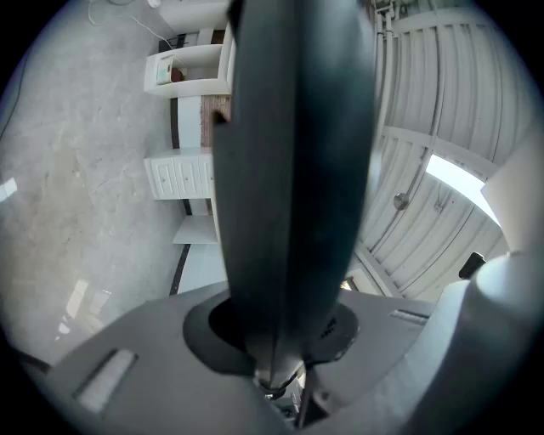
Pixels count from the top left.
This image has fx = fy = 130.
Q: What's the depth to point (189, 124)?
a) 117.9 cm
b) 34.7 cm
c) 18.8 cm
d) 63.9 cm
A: a
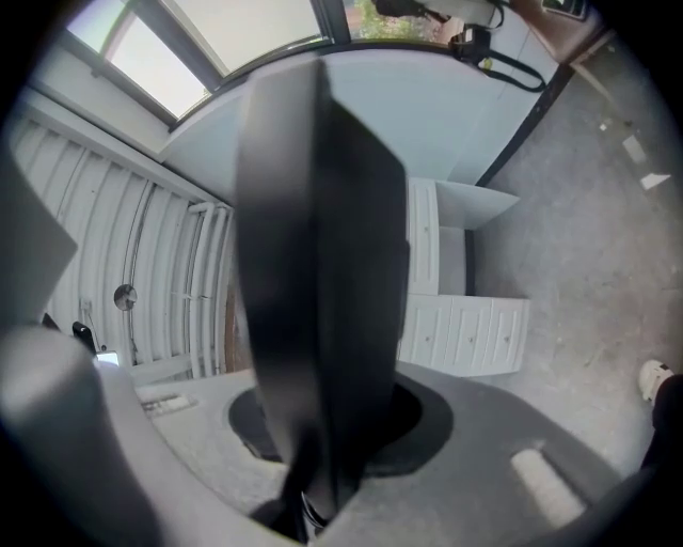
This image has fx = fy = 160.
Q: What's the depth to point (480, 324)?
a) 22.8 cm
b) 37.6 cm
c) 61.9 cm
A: c
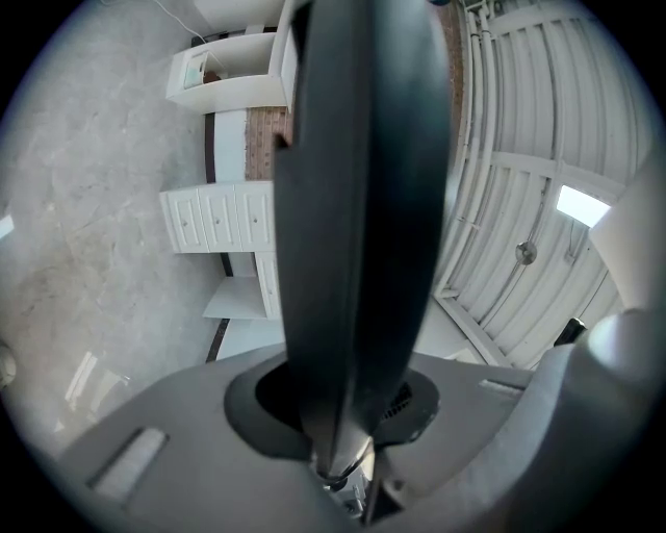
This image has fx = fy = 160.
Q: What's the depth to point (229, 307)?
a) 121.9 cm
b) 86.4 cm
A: a
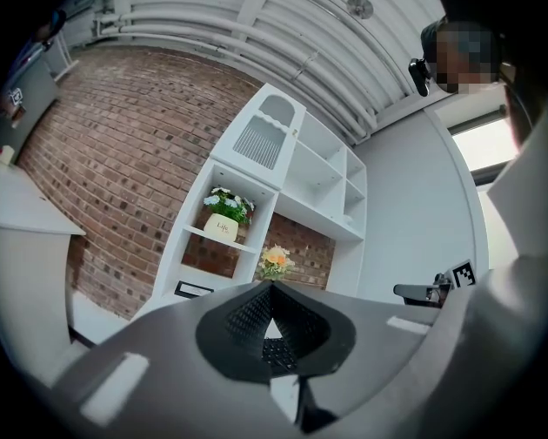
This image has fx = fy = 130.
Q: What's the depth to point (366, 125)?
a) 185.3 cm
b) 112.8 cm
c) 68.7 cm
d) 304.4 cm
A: b
